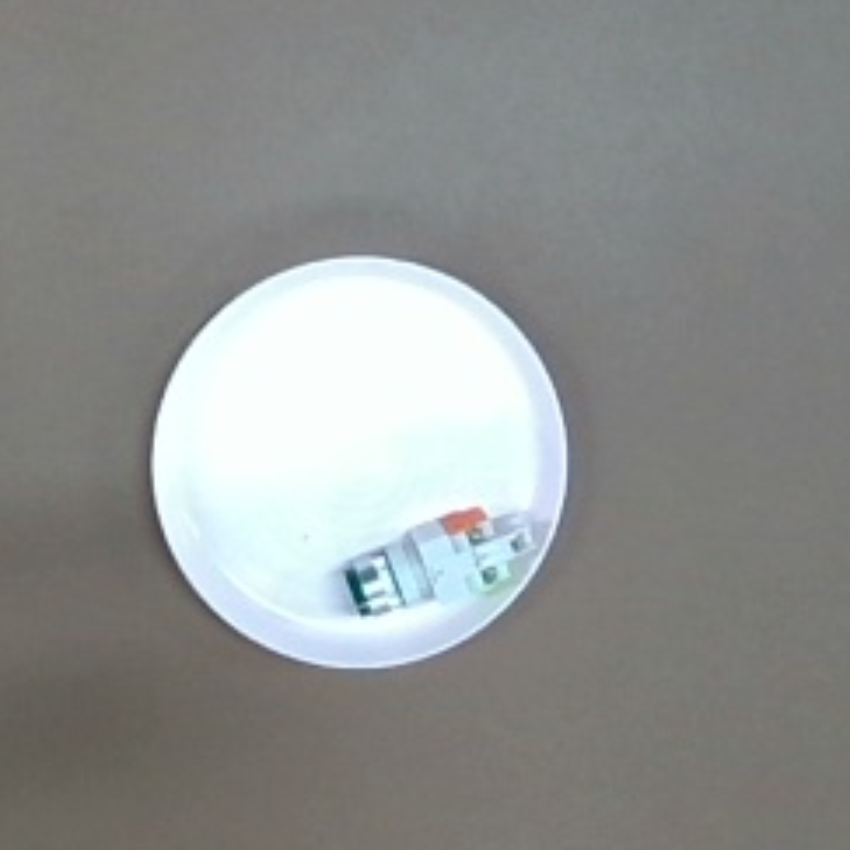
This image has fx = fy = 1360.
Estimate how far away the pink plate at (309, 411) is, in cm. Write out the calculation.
Real size ≈ 18.7 cm
Edges: (212, 611), (506, 316)
Size in pixels = √((506 − 212)² + (611 − 316)²) = 416 px
Depth = focal length × real size ÷ size in pixels = 1360 × 18.7 ÷ 416 = 61.1 cm
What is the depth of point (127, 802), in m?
0.64
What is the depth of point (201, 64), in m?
0.60
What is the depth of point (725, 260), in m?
0.61
